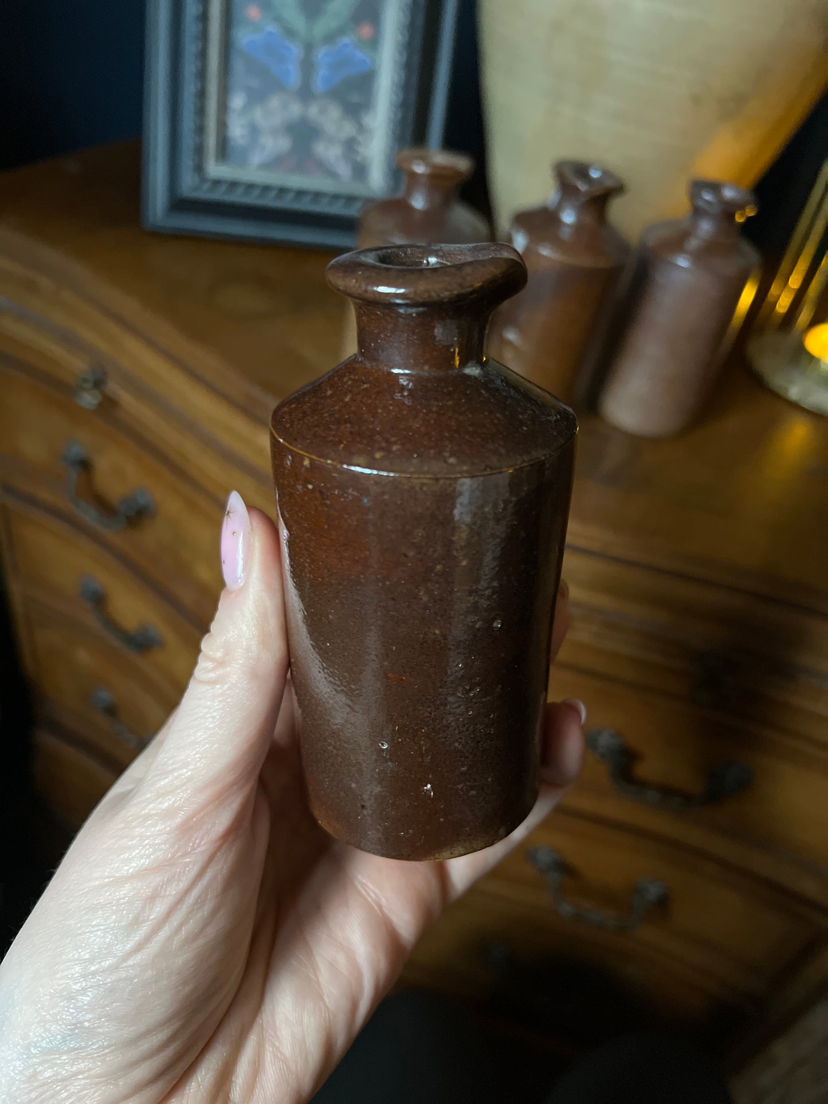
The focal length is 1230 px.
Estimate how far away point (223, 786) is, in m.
0.275
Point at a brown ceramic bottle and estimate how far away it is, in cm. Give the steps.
Pixel: (422, 558)
Opposite edges: (418, 858), (426, 248)
Size in pixels = √((426 - 418)² + (858 - 248)²) = 610 px
Real size ≈ 11.7 cm
Distance from the camera = focal length · real size / size in pixels = 1230 · 11.7 / 610 = 23.6 cm
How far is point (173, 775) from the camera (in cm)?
27.5
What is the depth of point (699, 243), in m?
0.341
